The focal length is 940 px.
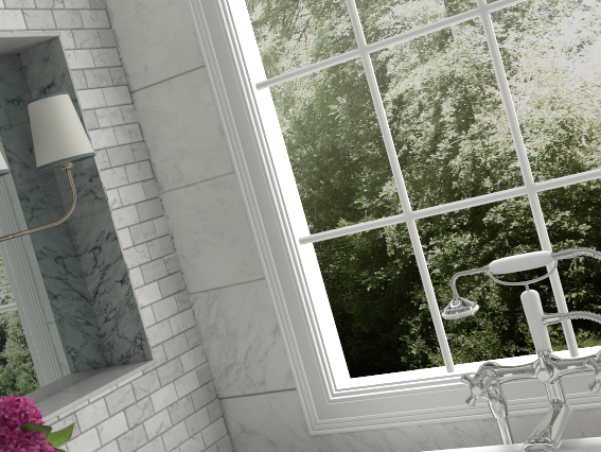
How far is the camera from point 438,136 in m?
8.11

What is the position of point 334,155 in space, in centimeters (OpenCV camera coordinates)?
(31, -64, 860)

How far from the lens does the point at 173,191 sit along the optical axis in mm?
3226

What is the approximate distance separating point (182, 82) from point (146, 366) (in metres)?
0.94

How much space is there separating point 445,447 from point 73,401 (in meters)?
1.14

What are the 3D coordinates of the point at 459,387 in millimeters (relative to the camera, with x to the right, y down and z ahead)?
(481, 490, 2870)

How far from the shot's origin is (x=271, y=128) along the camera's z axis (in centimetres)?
306

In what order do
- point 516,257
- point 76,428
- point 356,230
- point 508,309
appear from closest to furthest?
point 516,257
point 76,428
point 356,230
point 508,309

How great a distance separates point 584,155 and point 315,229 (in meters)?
2.54

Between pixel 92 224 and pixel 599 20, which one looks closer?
pixel 92 224

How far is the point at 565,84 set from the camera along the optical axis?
754cm

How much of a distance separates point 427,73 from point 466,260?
164cm

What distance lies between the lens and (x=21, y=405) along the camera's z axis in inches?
84.9

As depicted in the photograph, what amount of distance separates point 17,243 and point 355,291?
19.9ft

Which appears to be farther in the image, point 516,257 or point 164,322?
point 164,322

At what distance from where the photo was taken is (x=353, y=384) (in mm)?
3083

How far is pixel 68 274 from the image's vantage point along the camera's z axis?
3.06m

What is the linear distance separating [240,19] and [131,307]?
1.00 m

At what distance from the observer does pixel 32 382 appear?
9.30 ft

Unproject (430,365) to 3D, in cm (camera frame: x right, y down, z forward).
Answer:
(118, 126, 856)

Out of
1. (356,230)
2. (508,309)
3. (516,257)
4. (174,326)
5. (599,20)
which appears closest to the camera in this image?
(516,257)

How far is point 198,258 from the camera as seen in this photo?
3231 mm

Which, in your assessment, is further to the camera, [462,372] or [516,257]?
[462,372]
